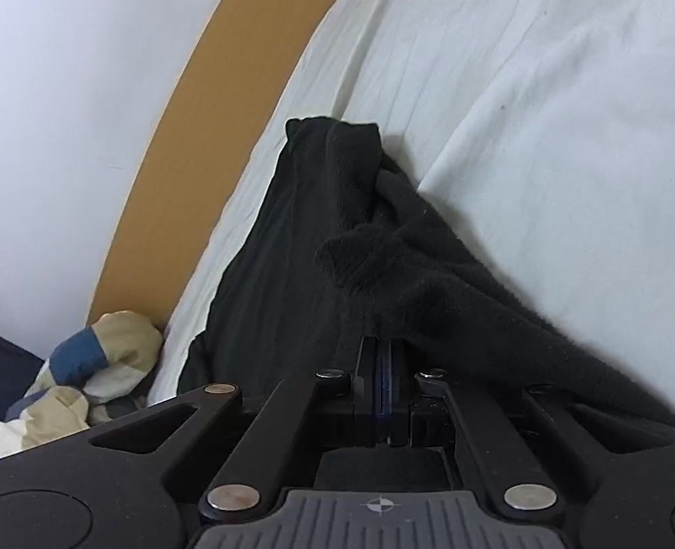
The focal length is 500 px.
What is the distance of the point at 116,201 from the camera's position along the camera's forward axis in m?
1.14

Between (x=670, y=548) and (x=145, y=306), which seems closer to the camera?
(x=670, y=548)

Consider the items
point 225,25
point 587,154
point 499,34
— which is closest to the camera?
point 587,154

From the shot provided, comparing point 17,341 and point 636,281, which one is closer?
point 636,281

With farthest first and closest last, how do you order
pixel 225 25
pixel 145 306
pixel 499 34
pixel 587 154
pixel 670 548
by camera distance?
1. pixel 145 306
2. pixel 225 25
3. pixel 499 34
4. pixel 587 154
5. pixel 670 548

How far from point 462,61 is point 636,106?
0.629 ft

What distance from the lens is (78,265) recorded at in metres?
1.23

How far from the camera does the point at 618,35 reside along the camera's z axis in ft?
0.59

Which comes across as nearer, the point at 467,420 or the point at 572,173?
the point at 467,420

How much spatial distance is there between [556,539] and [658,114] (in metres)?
0.16

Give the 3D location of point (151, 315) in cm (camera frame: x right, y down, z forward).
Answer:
(-49.5, 11.5, 126.7)

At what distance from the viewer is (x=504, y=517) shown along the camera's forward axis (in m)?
0.05

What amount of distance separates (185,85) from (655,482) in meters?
1.08

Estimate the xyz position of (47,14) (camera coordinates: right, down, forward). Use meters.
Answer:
(-0.674, -0.558, 0.881)

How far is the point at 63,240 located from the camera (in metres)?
1.19

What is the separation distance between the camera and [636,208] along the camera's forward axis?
5.80 inches

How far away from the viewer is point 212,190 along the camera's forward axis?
1.11 m

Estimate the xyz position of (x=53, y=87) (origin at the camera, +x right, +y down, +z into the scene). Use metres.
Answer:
(-0.675, -0.411, 0.976)

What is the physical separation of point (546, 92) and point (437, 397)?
0.600ft

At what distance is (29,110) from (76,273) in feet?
1.49

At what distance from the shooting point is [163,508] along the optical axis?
0.06 metres

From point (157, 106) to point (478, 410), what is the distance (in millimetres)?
1113

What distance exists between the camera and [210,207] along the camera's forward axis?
1127 mm
